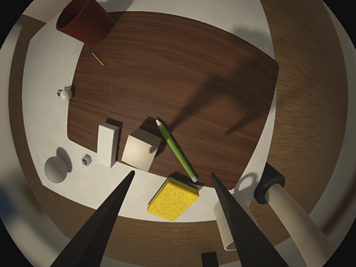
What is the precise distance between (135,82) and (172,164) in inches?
5.77

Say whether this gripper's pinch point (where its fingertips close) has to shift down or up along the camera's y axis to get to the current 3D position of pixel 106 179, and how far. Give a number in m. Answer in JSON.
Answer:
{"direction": "down", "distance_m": 0.053}

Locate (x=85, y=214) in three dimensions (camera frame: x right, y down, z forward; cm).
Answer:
(-157.1, 137.3, 132.4)

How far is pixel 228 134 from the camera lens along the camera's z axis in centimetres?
19.0

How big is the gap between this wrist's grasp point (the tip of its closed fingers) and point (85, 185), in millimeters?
257

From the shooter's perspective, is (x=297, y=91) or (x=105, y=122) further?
(x=297, y=91)

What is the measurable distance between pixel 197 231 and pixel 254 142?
1781mm

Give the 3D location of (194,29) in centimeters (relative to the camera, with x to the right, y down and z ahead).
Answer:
(2.6, -16.7, 14.5)

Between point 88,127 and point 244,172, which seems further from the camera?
point 244,172

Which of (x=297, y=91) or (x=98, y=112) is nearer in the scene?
(x=98, y=112)

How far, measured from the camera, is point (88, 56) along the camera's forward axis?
5.97 inches

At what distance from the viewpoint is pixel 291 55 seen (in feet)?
2.363

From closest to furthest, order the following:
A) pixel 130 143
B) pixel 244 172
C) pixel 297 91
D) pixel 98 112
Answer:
pixel 130 143 → pixel 98 112 → pixel 244 172 → pixel 297 91

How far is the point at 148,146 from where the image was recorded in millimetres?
152

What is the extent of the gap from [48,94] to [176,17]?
1.077 ft

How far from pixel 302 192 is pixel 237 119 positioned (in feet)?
8.978

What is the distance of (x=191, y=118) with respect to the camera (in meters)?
0.184

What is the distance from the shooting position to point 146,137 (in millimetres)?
167

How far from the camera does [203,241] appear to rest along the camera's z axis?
1431mm

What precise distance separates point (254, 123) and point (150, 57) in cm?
20.3

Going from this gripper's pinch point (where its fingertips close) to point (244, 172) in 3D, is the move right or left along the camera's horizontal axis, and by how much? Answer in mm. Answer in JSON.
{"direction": "right", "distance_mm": 138}

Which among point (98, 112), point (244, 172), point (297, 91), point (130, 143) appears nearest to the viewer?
point (130, 143)

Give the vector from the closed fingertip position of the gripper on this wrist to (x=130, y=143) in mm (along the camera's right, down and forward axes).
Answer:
(-56, -32, 22)

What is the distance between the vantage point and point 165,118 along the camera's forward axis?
184mm

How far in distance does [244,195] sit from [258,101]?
20.5cm

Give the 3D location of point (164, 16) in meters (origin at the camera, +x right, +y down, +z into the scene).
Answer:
(-0.022, -0.198, 0.137)

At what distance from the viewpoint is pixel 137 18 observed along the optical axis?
13.7 cm
